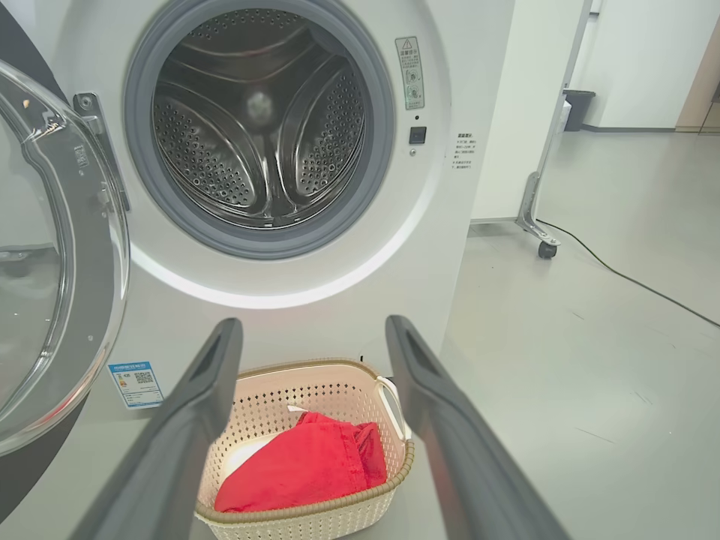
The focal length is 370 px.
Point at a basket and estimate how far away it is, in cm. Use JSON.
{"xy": [397, 469], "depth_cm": 42.7}
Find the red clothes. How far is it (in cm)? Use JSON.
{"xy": [308, 469], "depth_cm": 44.8}
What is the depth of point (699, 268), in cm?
102.8
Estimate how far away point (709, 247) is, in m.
1.138
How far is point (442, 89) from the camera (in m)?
0.422
